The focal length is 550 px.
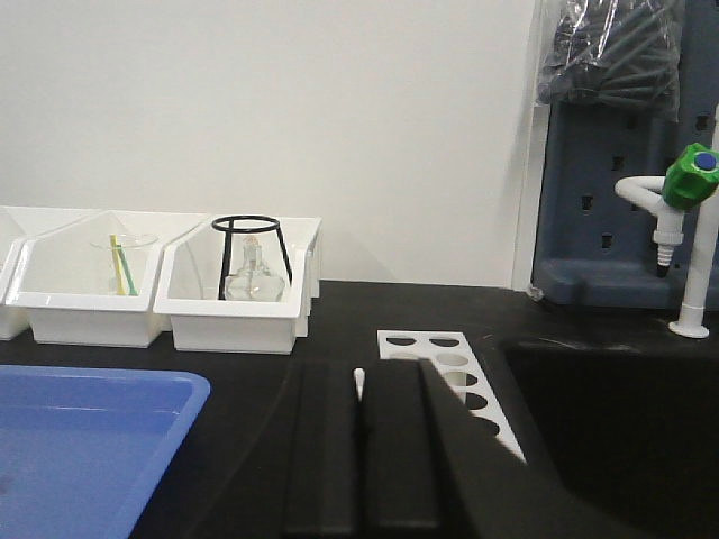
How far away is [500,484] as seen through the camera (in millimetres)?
73

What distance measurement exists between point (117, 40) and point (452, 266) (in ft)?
1.924

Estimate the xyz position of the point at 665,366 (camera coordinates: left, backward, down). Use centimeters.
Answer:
(-35.6, -65.2, 13.2)

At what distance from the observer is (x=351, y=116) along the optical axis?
2.647ft

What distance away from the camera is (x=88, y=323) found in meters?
0.614

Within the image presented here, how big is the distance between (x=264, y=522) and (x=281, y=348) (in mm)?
555

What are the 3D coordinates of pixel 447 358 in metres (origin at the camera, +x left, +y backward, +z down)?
(-0.065, -0.409, 0.078)

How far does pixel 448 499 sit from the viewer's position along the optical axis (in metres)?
0.074

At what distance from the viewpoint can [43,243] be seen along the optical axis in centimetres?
64.2

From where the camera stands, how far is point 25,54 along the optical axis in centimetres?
80.2

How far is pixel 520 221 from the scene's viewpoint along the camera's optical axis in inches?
32.77

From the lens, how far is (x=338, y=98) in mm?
801

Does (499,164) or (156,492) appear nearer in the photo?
(156,492)

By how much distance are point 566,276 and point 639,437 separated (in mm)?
215

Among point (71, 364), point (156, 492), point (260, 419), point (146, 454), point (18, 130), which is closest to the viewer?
point (156, 492)

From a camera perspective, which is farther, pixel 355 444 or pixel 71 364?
pixel 71 364

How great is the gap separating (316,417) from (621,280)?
2.480 feet

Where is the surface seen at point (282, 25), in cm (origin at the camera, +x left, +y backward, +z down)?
(10.6, -77.6, -31.7)

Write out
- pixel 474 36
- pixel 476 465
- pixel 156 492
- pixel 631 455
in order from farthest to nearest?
pixel 474 36, pixel 631 455, pixel 156 492, pixel 476 465

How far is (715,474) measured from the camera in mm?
678

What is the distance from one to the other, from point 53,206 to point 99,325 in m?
0.344

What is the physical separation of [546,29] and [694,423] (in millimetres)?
527
